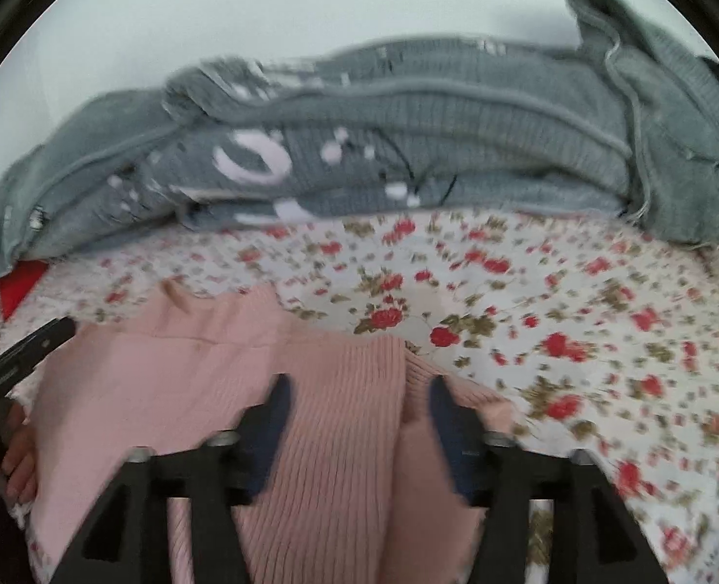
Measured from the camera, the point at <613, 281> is 20 centimeters away.
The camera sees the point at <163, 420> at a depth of 15 centimeters.
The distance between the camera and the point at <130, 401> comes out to 16 centimeters.
